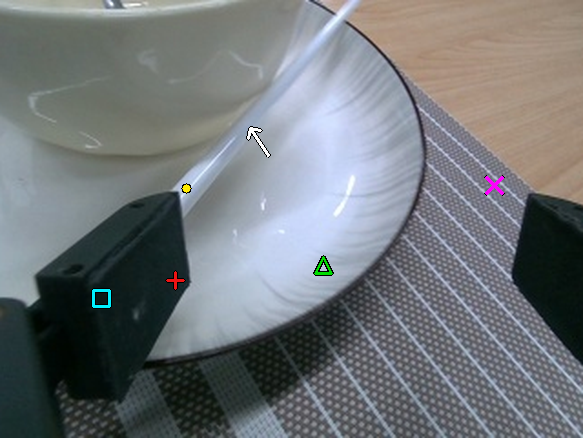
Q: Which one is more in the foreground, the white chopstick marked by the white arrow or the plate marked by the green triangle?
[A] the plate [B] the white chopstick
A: [A]
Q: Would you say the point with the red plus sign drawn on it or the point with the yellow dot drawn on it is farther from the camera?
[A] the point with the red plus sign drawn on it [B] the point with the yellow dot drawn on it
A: [B]
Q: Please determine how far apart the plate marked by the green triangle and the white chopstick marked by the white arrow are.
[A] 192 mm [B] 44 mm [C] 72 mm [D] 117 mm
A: [C]
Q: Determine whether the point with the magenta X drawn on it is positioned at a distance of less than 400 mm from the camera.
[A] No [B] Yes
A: [B]
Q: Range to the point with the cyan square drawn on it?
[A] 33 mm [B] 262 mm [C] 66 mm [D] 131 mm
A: [C]
